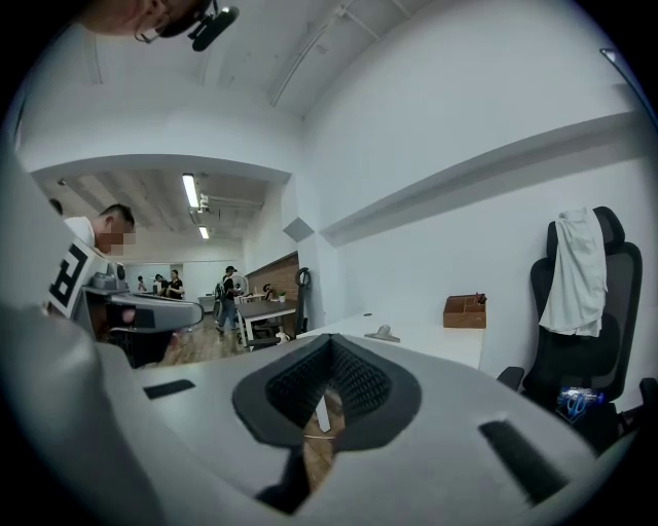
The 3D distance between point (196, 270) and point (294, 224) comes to 532 cm.
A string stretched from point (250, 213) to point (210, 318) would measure 380 cm.
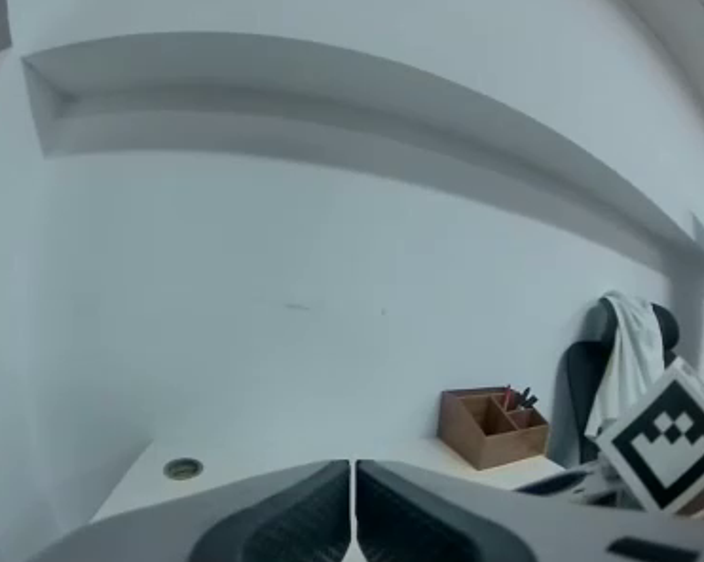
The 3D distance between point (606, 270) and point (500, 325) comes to 57 cm.
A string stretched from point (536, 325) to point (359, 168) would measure 62 cm.
